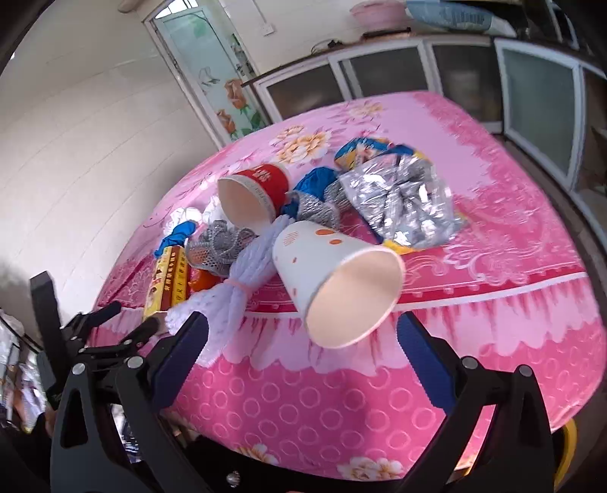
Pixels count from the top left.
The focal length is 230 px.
What distance separates the point at (x=207, y=284) from the camera?
=> 24.7 cm
Distance of the point at (x=301, y=291) from camera < 30 cm?
=> Yes
Is the point at (x=261, y=280) nearer than 50 cm to the camera or not?
=> Yes
Are the camera and the point at (x=333, y=255) separated by more than 6 cm?
=> Yes
how about the point at (x=479, y=357), is it farther than 25 cm from the camera
=> No
Compare the depth of the point at (x=292, y=345) and the point at (x=193, y=351); which is closer to the camera?
=> The point at (x=193, y=351)
